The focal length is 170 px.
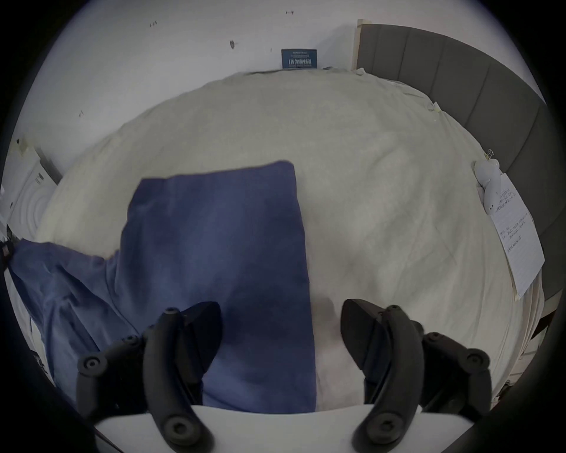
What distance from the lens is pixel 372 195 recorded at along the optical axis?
14.1 cm

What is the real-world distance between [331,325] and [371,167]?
0.157 meters

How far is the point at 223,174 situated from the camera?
5.89 inches

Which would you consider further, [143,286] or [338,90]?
[338,90]

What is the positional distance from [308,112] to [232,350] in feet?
0.994

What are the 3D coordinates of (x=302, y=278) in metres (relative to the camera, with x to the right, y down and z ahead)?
(0.013, 0.035, 0.112)

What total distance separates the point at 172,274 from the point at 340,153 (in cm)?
20.1

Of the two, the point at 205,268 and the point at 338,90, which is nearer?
the point at 205,268

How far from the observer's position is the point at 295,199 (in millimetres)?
138

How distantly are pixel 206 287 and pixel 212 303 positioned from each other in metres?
0.014

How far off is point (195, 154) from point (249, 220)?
5.40 inches

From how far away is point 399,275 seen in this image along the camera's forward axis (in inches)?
4.21

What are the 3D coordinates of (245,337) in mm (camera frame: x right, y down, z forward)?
(-25, 74, 94)

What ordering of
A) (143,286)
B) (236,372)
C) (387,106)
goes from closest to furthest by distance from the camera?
(236,372)
(143,286)
(387,106)

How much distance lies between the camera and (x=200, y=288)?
10.7 cm

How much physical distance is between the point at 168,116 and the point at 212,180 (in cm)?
37.2

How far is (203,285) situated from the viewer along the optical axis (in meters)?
0.108

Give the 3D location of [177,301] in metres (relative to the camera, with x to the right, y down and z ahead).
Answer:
(-0.079, 0.056, 0.101)

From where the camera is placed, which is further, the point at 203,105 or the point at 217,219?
the point at 203,105

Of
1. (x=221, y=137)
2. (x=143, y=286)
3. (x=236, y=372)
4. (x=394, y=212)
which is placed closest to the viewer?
(x=236, y=372)

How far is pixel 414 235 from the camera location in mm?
120

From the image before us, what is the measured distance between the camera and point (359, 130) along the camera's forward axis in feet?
0.629

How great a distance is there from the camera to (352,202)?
13.9cm
